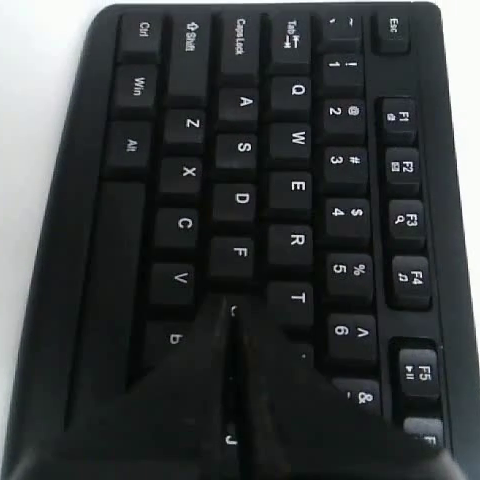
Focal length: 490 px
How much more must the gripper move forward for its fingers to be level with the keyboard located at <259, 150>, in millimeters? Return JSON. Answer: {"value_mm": 72}
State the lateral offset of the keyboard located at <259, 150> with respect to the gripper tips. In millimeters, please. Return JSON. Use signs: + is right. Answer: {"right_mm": 11}
